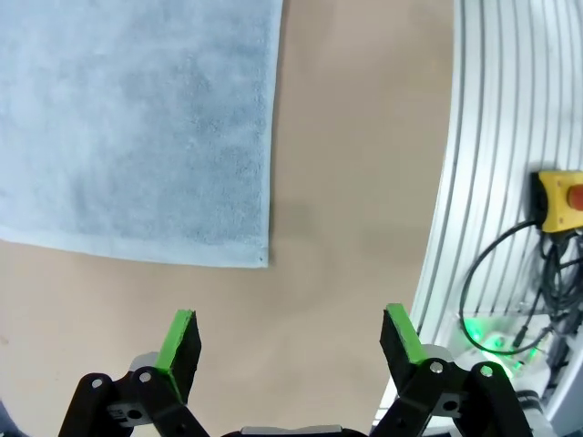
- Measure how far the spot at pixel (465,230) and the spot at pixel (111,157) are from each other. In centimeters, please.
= 41.4
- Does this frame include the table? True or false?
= True
